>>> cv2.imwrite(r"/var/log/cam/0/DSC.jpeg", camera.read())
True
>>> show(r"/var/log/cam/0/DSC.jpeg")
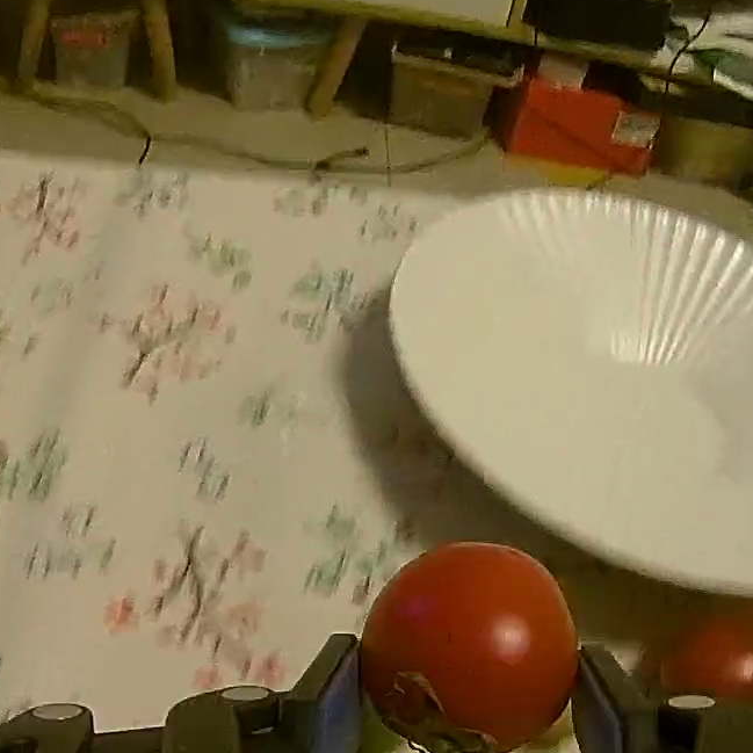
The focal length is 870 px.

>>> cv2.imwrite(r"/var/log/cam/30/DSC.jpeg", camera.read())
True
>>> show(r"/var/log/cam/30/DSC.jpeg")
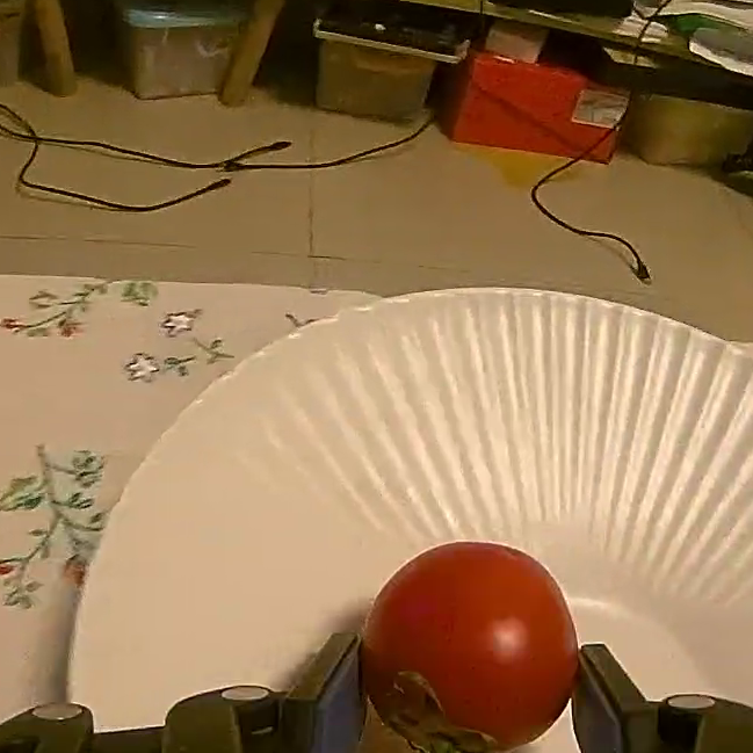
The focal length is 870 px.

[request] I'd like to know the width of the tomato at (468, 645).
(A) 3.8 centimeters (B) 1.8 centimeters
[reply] A
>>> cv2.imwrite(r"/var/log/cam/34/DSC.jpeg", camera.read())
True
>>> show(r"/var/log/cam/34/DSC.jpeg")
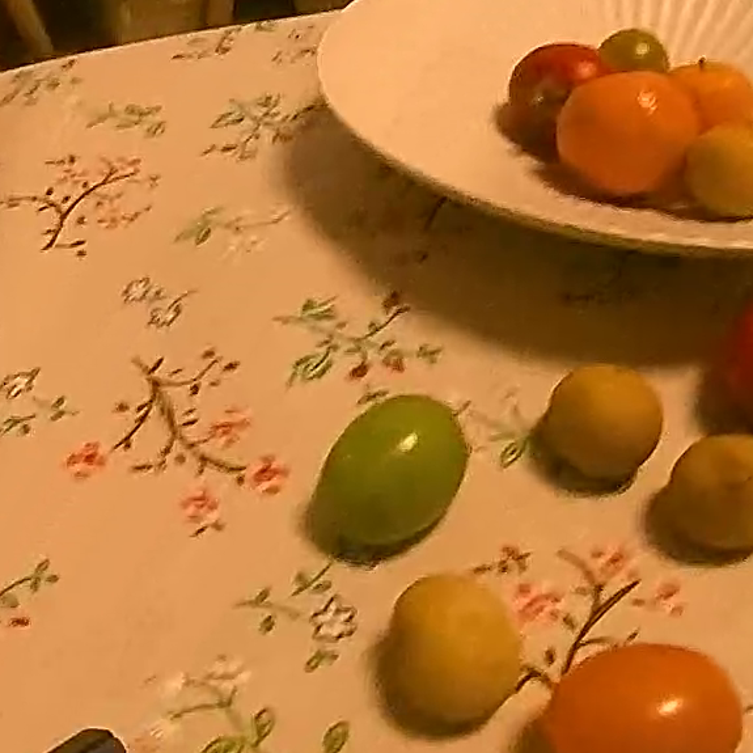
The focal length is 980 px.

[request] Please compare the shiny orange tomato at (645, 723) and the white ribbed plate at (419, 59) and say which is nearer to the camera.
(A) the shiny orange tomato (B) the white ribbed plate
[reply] A
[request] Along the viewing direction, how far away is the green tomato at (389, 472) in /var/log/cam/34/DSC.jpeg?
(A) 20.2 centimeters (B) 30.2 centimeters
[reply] A
